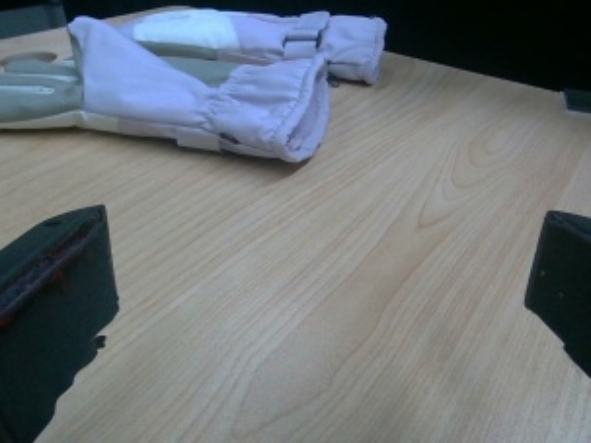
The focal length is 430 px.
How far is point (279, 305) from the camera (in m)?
0.17
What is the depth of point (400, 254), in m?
0.19
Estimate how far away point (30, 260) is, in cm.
6.7
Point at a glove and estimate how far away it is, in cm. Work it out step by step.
Pixel: (207, 34)
Edges: (139, 18), (380, 51)
Apparent size = √((380 - 139)² + (51 - 18)²) = 243 px
Actual size ≈ 21.4 cm
Depth = focal length × actual size / apparent size = 430 × 21.4 / 243 = 37.9 cm
